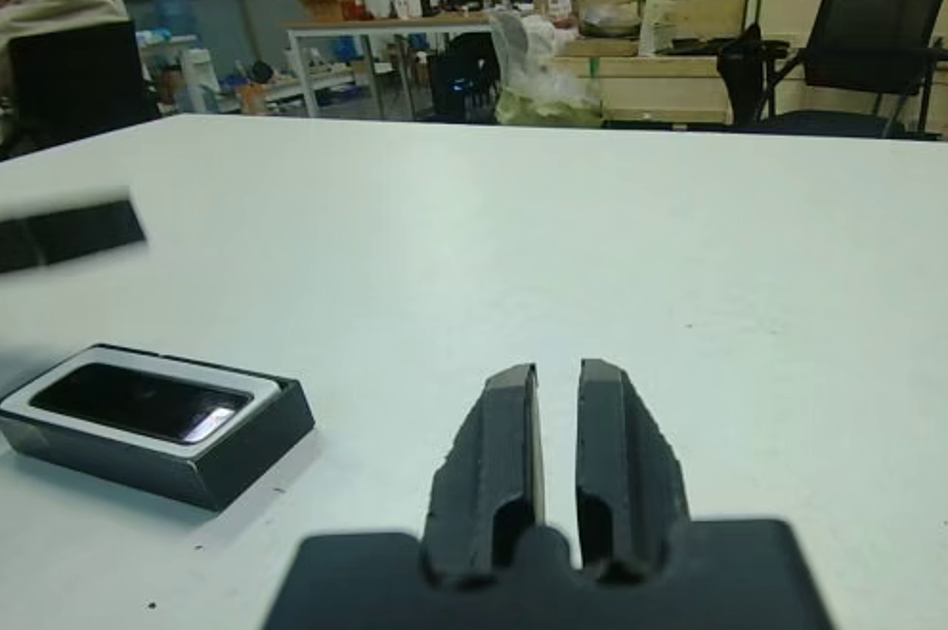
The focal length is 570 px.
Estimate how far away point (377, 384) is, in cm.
24.3
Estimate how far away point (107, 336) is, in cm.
29.2
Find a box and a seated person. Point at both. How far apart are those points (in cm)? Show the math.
Box: pixel (215, 466), depth ≈ 18.1 cm
Seated person: pixel (25, 8), depth ≈ 160.4 cm
Gap across the image ≈ 189.5 cm
Depth gap = 160.4 - 18.1 = 142.3 cm
Distance = √(gap across the image² + depth gap²) = √(189.5² + 142.3²) = 237.0 cm
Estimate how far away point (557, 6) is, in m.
2.884
